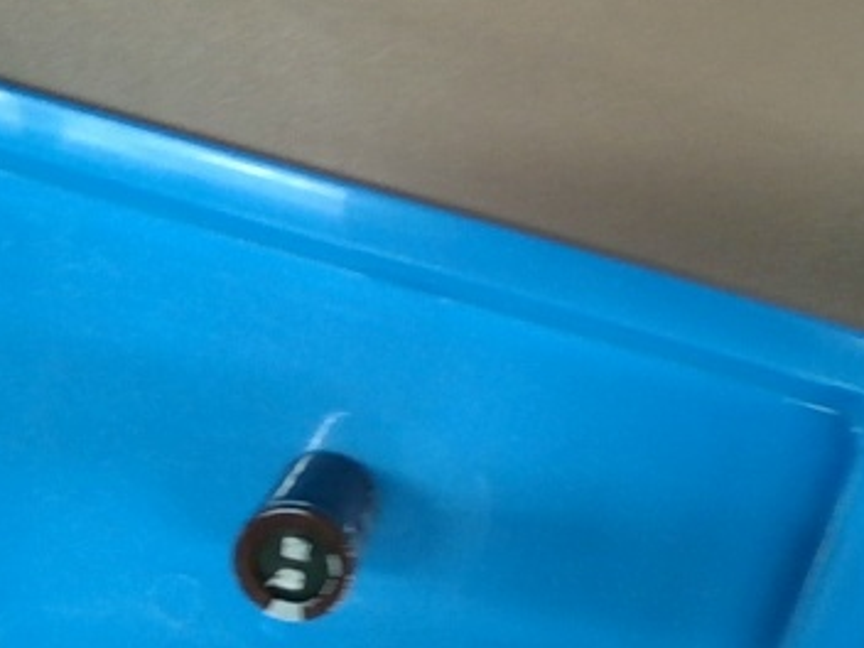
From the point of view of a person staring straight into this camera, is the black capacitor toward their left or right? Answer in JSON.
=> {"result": "right"}
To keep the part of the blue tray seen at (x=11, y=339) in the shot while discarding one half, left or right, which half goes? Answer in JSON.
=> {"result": "right"}
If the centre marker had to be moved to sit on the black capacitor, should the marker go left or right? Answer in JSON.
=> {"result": "left"}
